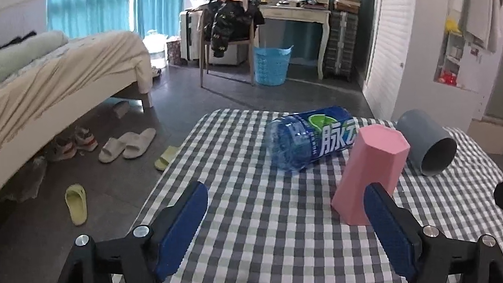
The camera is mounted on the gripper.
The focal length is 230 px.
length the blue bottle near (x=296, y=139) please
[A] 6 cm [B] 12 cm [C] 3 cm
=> B
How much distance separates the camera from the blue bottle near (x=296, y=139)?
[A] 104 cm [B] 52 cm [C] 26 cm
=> C
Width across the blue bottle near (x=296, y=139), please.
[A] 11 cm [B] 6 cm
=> B
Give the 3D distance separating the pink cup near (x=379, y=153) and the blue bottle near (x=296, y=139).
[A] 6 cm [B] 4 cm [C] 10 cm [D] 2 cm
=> C
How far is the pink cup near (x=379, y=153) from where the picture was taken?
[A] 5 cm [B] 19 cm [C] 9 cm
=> B
